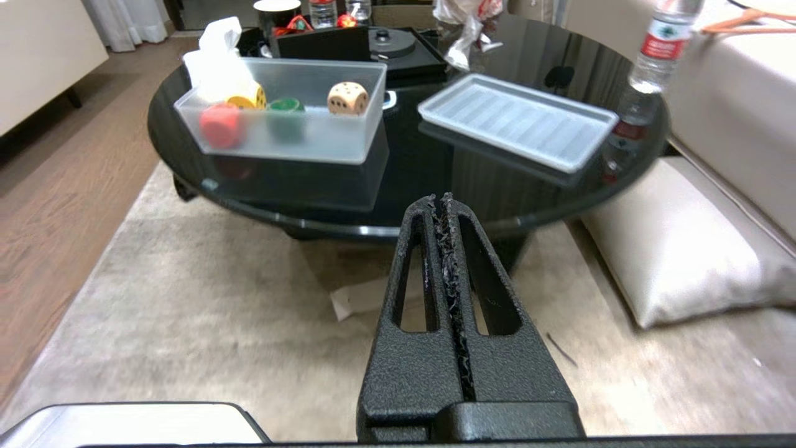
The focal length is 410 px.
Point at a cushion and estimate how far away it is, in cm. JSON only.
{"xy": [698, 263], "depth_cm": 79.9}
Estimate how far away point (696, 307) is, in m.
0.794
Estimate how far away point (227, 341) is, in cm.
82.6
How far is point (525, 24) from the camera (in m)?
0.989
